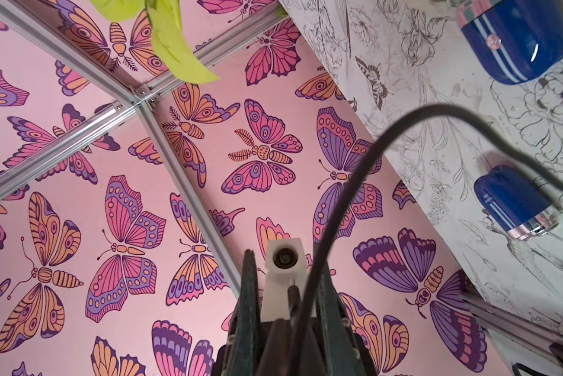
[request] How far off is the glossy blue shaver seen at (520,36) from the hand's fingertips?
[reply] The fingertips are 21.8 cm from the glossy blue shaver seen at (520,36).
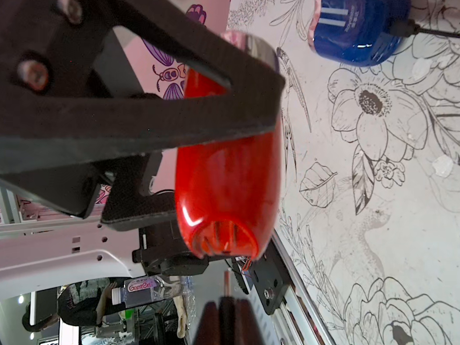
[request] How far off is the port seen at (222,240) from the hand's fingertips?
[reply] The fingertips are 2.7 cm from the port seen at (222,240).
